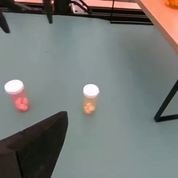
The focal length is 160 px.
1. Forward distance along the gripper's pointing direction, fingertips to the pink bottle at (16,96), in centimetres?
Still 13.8 centimetres.
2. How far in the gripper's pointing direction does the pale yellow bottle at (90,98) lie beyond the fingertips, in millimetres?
Around 155 millimetres forward.
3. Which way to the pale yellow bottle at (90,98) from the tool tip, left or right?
Left, I think.
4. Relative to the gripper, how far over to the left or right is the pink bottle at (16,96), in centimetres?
16.0 centimetres to the left, approximately.
